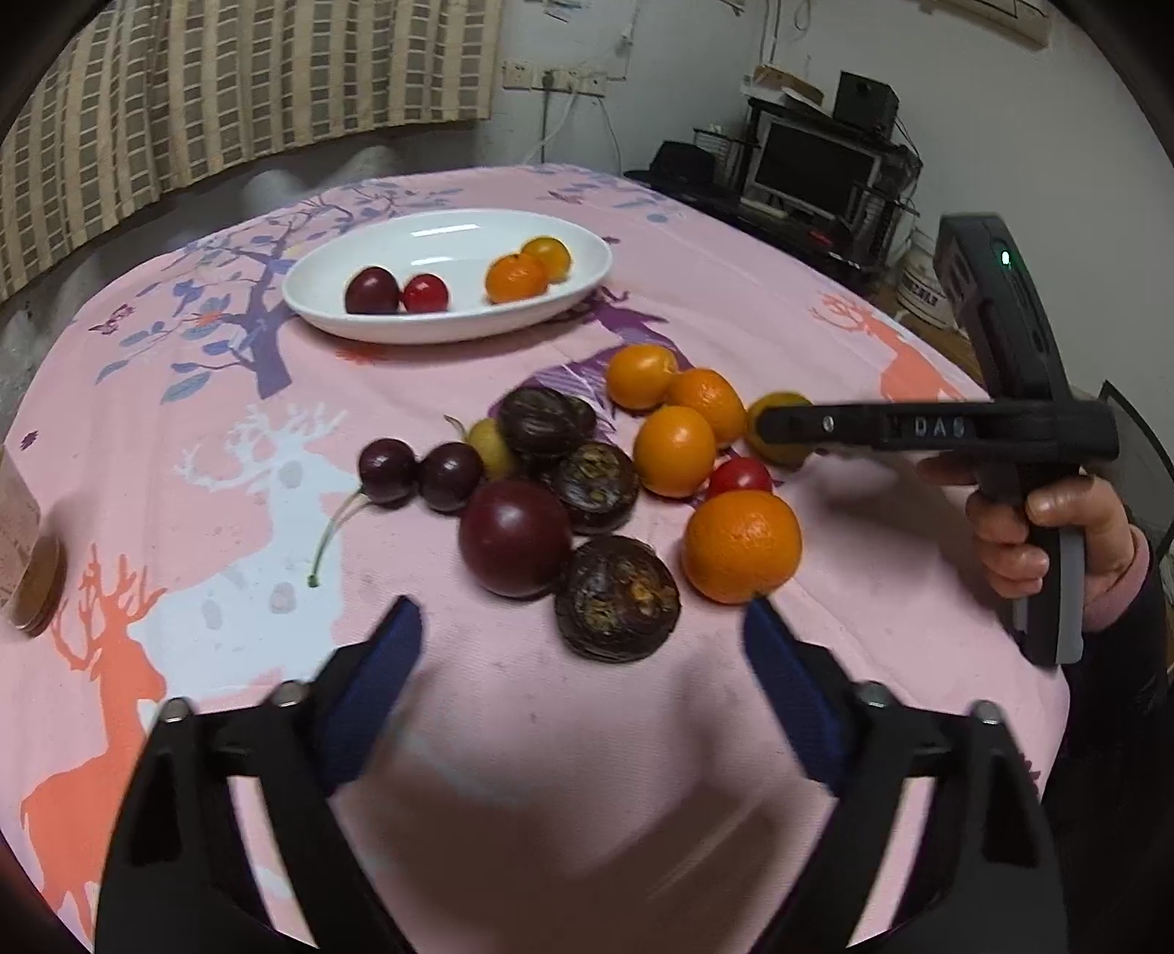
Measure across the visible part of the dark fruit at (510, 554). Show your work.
Real size: about 3.9 cm
Opposite edges: (500, 594), (530, 483)
Size in pixels = sqrt((530 - 500)^2 + (594 - 483)^2) = 115 px
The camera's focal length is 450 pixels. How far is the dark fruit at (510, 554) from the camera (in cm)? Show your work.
Distance from the camera = focal length * real size / size in pixels = 450 * 3.9 / 115 = 15.3 cm
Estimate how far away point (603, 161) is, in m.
1.159
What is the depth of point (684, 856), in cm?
10.2
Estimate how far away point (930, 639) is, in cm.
15.6
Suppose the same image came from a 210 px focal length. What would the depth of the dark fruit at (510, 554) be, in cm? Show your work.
Distance from the camera = focal length * real size / size in pixels = 210 * 3.9 / 115 = 7.1 cm
